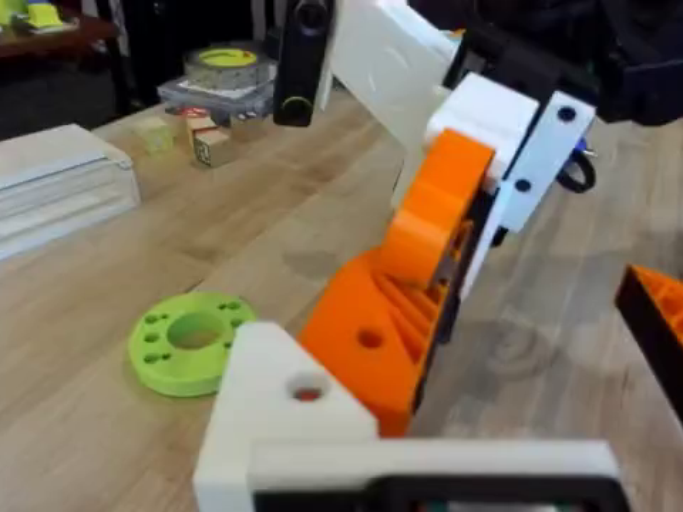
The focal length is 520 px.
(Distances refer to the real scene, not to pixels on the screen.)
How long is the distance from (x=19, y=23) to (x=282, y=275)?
1364 millimetres

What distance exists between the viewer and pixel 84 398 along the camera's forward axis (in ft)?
1.133

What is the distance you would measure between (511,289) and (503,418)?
5.54 inches

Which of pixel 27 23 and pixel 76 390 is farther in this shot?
pixel 27 23

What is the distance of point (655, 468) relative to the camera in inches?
12.20

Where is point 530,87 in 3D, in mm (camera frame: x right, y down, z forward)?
(77, -69, 207)

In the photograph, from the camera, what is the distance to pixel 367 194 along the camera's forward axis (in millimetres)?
569

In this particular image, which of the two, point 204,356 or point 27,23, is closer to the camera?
point 204,356

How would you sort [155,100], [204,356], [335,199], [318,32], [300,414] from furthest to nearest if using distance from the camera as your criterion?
[155,100], [335,199], [204,356], [318,32], [300,414]

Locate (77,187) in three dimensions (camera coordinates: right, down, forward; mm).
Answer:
(-245, -64, 503)

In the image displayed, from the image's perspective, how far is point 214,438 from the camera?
0.311 ft

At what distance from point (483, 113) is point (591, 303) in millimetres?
312

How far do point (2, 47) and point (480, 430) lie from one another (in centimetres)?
142.4

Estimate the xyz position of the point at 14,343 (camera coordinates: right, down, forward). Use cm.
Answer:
(-23.0, 6.2, 38.3)

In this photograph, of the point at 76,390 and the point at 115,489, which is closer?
the point at 115,489

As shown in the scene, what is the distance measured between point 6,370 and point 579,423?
38.7 centimetres

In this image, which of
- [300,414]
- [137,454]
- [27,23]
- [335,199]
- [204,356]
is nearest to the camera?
[300,414]

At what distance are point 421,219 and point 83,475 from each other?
26.2 cm

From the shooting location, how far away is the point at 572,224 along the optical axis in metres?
0.537

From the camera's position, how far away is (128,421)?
333 millimetres

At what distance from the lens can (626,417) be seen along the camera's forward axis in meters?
0.340

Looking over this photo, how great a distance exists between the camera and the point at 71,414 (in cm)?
33.6

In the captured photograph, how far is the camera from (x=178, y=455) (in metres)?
0.314
